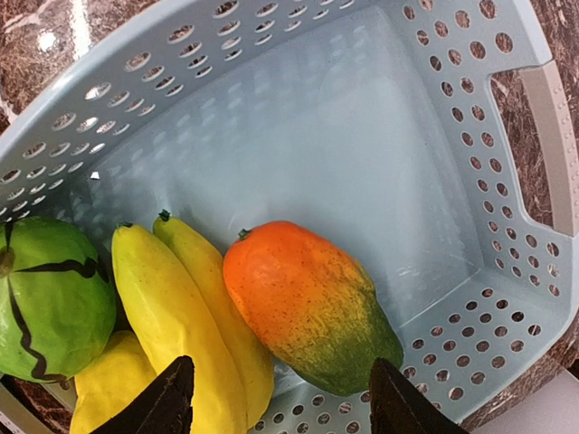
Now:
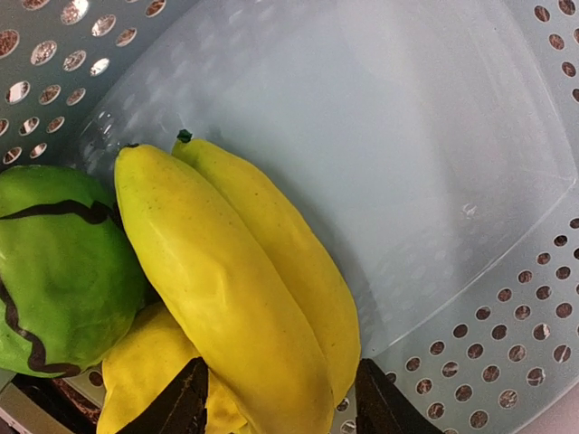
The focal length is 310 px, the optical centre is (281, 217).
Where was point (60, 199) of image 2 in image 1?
[63, 259]
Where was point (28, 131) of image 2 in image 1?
[35, 191]
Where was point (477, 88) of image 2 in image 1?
[398, 194]
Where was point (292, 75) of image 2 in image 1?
[246, 174]
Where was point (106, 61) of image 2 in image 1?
[102, 144]
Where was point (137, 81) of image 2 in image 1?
[124, 156]
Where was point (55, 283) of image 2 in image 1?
[59, 320]
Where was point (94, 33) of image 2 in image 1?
[98, 132]
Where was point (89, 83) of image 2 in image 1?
[86, 158]
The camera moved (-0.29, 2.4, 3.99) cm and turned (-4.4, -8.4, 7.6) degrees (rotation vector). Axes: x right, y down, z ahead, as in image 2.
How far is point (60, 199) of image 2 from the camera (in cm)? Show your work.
Match in image 1: (63, 259)
Lens distortion: too large to triangulate
Depth ≈ 7.5 cm
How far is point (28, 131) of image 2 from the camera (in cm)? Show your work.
Match in image 1: (35, 191)
Lens distortion: too large to triangulate
Depth ≈ 8.3 cm
